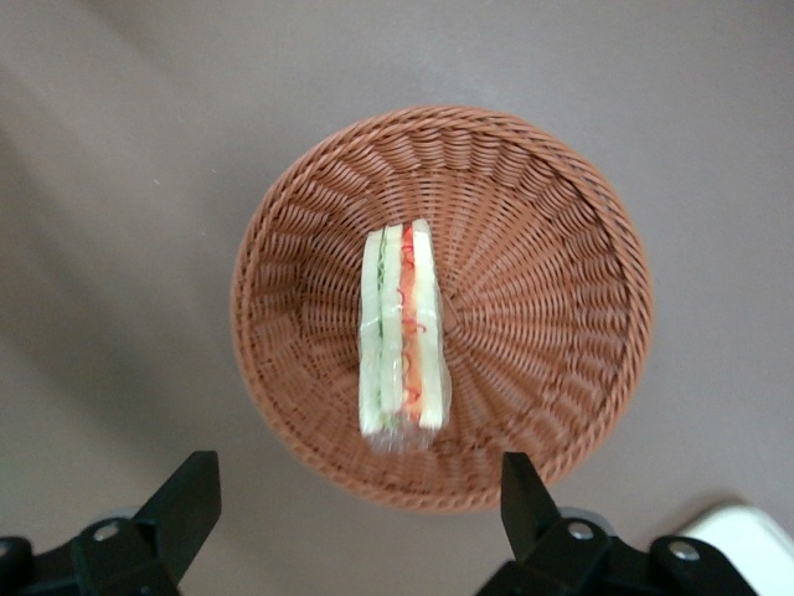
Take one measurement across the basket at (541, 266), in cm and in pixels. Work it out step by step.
Actual span ≈ 29.1 cm
Edges: (248, 387), (633, 228)
Span in the image = √((633 - 248)² + (387 - 228)²) = 417 px
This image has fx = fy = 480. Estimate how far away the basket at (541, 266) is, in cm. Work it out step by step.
Depth = focal length × actual span / span in the image = 480 × 29.1 / 417 = 33.5 cm
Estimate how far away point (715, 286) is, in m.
0.370
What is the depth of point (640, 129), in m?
0.349
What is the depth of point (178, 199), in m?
0.383
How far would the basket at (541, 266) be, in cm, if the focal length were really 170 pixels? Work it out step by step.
Depth = focal length × actual span / span in the image = 170 × 29.1 / 417 = 11.9 cm
